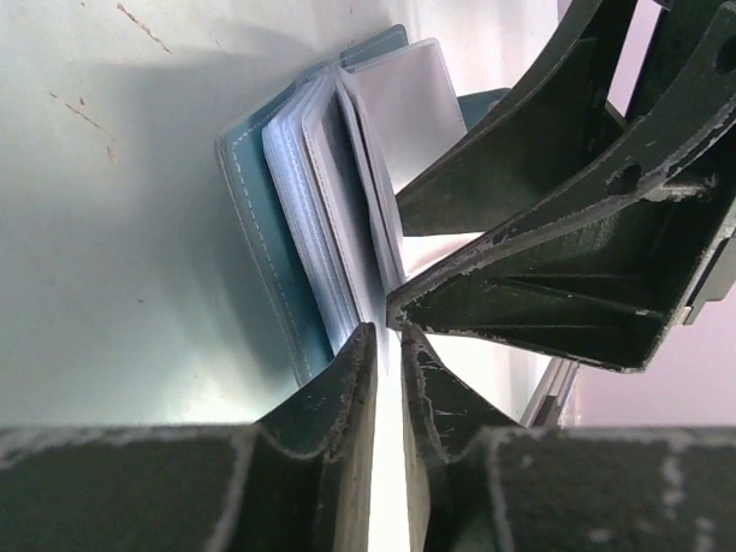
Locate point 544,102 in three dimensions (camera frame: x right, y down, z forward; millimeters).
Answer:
(61, -60, 175)

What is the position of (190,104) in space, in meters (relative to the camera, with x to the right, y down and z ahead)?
(-0.047, -0.046, 0.139)

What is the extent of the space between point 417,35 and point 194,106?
0.159 metres

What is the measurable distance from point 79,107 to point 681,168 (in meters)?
0.135

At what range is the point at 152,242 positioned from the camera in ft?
0.424

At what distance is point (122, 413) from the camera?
0.123 meters

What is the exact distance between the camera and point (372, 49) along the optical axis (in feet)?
0.708

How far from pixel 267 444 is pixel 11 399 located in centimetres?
8.9

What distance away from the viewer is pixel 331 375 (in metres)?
0.103

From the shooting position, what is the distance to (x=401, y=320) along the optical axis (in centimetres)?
16.5

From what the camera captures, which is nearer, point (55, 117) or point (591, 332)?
point (55, 117)

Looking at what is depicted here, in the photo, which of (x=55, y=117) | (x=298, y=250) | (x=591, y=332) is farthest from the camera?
(x=591, y=332)

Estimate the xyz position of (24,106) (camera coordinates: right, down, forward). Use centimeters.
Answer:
(-6.7, -3.3, 10.4)

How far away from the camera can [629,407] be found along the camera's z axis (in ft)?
2.378

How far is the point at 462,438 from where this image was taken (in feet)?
0.233

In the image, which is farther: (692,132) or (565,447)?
(692,132)

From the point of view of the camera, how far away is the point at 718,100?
4.18 inches

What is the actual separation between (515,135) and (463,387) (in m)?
0.118

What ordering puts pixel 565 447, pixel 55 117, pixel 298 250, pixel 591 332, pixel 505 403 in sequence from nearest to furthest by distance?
pixel 565 447 < pixel 55 117 < pixel 298 250 < pixel 591 332 < pixel 505 403

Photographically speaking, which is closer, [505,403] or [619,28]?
[619,28]

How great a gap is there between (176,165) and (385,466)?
0.164 m

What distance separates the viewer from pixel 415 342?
124mm

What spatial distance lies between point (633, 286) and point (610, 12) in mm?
87
